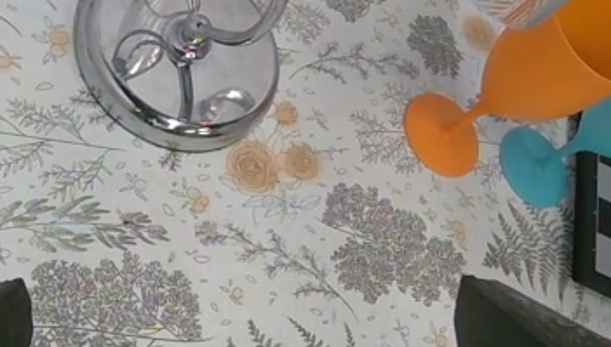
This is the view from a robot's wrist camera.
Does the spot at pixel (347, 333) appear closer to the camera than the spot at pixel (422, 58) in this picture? Yes.
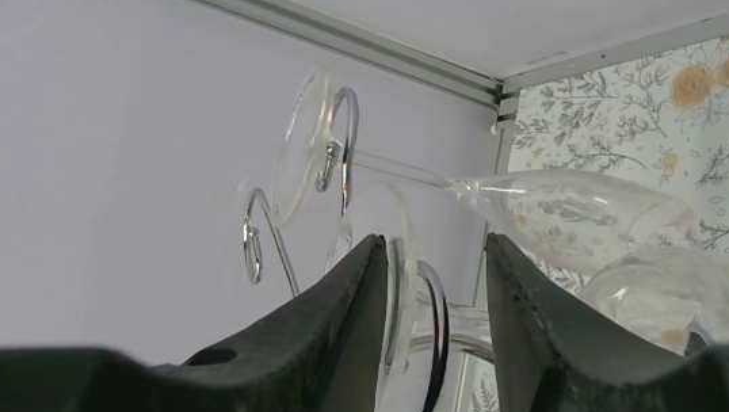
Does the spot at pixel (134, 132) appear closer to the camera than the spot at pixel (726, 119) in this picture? No.
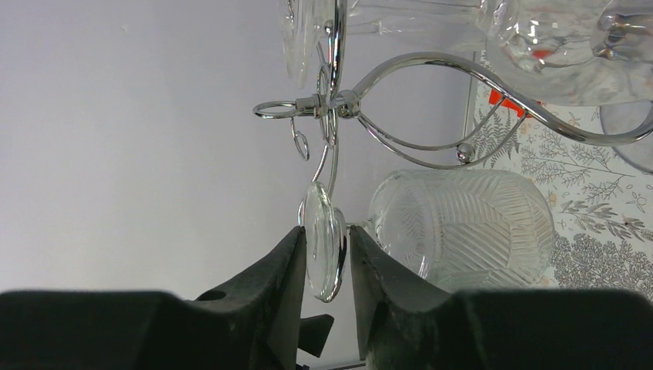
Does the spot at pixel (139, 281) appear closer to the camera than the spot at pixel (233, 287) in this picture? No.
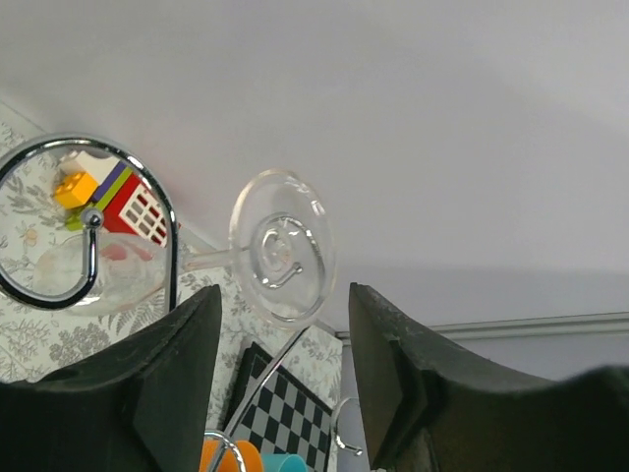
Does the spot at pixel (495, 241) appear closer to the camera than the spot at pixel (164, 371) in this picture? No.
